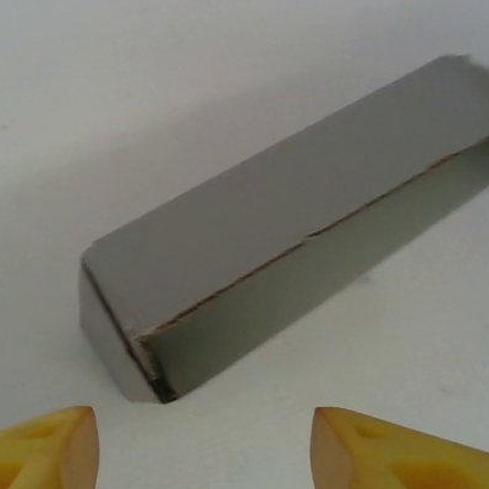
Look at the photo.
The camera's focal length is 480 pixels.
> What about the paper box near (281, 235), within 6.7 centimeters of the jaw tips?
Yes.
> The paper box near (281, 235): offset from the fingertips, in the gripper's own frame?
Right 1.5 centimeters, up 2.9 centimeters, forward 2.9 centimeters.
